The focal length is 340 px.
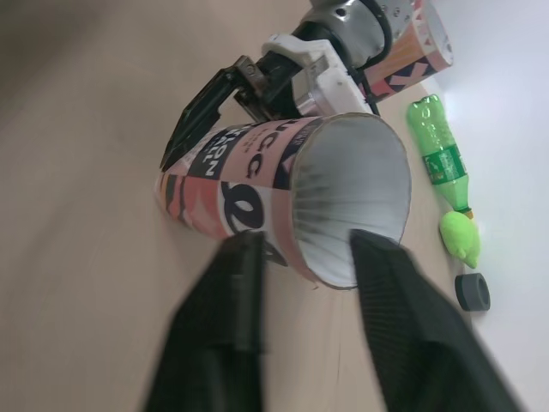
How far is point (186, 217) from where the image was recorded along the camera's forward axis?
187mm

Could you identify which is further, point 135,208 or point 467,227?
point 467,227

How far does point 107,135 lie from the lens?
0.200 metres

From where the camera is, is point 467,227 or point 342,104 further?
point 467,227

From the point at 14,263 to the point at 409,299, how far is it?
167 millimetres

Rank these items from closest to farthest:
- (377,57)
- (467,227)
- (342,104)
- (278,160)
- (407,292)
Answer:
(407,292)
(278,160)
(342,104)
(377,57)
(467,227)

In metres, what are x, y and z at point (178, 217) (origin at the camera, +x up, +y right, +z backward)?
(-0.005, -0.058, -0.200)

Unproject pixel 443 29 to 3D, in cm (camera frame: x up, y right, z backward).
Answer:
(17.6, 16.4, -32.3)

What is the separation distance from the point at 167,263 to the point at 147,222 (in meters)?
0.028

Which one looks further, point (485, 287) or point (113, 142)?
point (485, 287)

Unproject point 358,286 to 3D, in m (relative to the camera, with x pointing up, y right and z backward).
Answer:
(-0.021, 0.023, -0.092)

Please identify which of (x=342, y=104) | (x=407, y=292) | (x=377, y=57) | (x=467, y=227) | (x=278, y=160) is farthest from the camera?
(x=467, y=227)

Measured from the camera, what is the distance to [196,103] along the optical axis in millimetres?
199

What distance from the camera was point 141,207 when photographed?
20.3 cm

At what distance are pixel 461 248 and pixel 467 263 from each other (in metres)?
0.042

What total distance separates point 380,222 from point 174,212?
0.119 meters

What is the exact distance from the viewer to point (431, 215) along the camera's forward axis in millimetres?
583

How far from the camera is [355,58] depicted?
0.220 metres

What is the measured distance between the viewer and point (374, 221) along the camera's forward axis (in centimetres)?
14.6

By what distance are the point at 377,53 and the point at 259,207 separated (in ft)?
0.535

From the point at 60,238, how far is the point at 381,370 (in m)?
0.162

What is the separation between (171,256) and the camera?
209 mm

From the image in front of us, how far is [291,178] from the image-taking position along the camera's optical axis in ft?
0.387
